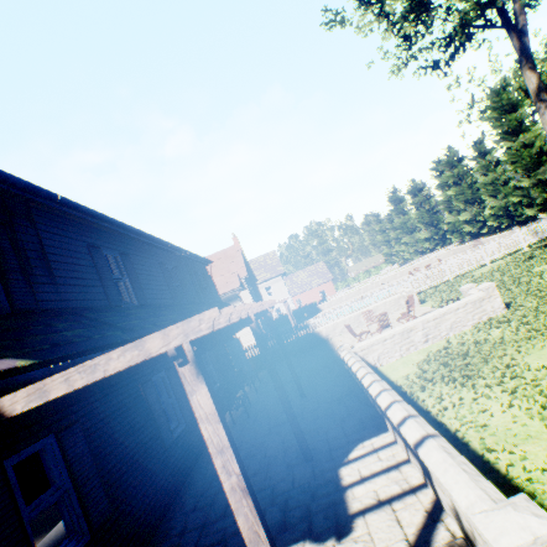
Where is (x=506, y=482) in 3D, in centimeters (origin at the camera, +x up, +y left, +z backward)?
(-282, -316, -532)

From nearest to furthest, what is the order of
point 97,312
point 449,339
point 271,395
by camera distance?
point 97,312 → point 449,339 → point 271,395

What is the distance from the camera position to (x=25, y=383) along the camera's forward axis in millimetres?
3874

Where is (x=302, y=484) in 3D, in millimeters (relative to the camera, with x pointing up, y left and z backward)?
(-3641, -513, -6909)

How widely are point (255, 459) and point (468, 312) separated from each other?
801cm

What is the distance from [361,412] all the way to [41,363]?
22.4ft

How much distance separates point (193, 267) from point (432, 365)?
13.0 m

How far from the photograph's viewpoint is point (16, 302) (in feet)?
21.0

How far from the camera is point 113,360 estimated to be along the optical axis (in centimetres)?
322

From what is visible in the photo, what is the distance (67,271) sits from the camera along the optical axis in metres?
8.29

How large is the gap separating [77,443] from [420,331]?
9.91 m

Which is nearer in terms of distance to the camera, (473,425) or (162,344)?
(162,344)

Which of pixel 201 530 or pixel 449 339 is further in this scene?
pixel 449 339

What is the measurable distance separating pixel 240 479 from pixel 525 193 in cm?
3994

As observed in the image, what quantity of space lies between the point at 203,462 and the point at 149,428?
2.35 metres

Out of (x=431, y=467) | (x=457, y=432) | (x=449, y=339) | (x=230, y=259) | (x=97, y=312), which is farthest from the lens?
(x=230, y=259)

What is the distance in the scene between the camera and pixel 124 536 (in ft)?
21.9

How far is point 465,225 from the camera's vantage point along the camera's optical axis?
4494cm

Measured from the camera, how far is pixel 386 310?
2243cm

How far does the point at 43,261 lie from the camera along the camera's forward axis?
7.63 meters

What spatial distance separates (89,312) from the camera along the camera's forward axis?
8.10 metres

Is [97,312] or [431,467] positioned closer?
[431,467]

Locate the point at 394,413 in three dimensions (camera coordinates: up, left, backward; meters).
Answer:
(-2.13, -1.84, -6.01)
